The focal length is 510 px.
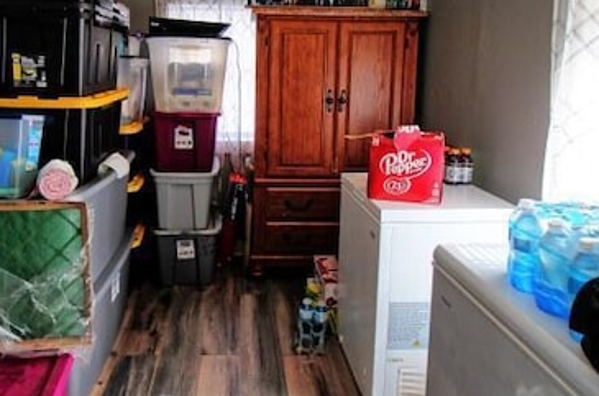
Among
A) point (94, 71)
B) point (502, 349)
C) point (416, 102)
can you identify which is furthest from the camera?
point (416, 102)

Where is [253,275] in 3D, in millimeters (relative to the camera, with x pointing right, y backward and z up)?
(-306, -3327, -495)

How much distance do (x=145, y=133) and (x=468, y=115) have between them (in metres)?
1.96

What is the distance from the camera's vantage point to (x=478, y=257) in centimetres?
145

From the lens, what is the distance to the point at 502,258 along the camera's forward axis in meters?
1.44

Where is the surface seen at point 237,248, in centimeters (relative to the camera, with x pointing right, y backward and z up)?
(-45, -363, -36)

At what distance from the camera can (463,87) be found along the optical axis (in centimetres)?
264

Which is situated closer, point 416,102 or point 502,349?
point 502,349

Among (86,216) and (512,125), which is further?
(512,125)

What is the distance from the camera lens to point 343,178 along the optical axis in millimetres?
2440

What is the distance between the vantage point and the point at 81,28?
1.67 m

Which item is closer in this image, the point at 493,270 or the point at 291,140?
the point at 493,270

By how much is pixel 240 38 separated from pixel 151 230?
141 centimetres

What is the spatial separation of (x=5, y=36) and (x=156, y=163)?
4.67 feet

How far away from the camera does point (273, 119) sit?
10.1 feet

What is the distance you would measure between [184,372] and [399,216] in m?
1.20

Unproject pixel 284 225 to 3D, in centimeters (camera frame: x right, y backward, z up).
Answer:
(-10, -322, -17)

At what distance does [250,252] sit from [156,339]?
2.95 ft

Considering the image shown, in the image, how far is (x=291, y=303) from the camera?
302cm

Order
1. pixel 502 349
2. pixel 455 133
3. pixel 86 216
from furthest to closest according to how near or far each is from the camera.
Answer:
1. pixel 455 133
2. pixel 86 216
3. pixel 502 349

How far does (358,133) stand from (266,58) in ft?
2.40

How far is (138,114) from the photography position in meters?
2.98

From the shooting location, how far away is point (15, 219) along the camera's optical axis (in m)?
1.51
